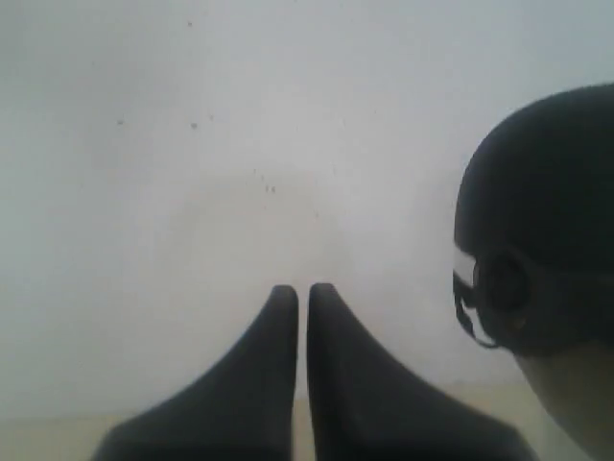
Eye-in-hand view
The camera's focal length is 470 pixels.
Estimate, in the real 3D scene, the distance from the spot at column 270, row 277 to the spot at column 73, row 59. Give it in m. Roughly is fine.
0.37
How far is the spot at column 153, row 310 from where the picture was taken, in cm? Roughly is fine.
62
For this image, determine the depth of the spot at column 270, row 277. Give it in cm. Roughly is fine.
63
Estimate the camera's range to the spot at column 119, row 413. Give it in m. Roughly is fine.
0.63
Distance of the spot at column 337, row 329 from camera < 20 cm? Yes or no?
Yes.
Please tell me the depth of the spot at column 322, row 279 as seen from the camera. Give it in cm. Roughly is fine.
64
